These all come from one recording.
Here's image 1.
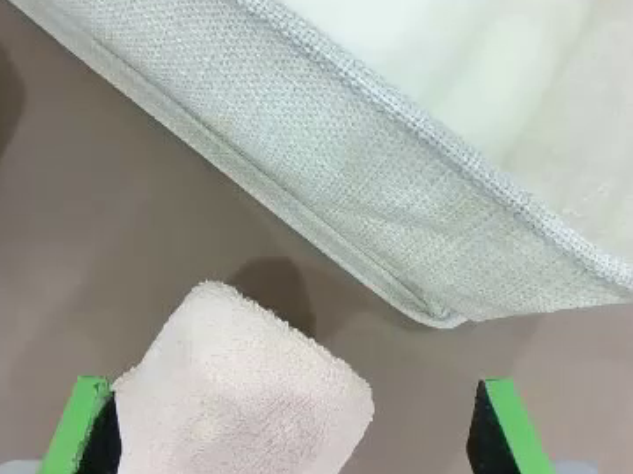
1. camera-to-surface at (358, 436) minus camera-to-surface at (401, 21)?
approx. -3.0 inches
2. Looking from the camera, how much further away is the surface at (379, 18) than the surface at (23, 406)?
approx. 1.5 inches
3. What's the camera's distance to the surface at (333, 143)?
approx. 6.4 inches
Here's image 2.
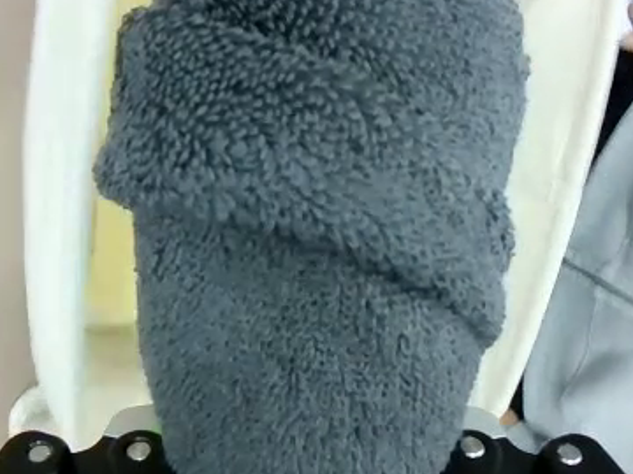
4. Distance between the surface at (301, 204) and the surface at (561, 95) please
approx. 9.6 inches
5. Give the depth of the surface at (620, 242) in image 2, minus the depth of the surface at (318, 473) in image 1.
11.8 inches
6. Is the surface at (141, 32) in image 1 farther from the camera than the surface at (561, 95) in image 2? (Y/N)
N
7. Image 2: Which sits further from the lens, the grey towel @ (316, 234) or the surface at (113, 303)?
the surface at (113, 303)
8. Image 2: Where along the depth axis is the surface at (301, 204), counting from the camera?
approx. 3.3 inches
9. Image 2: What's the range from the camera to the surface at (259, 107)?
approx. 3.3 inches
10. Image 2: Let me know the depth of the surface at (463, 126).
approx. 3.5 inches
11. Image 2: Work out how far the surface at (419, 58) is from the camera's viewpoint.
approx. 3.4 inches
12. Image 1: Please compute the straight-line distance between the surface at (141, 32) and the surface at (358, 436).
approx. 5.4 inches
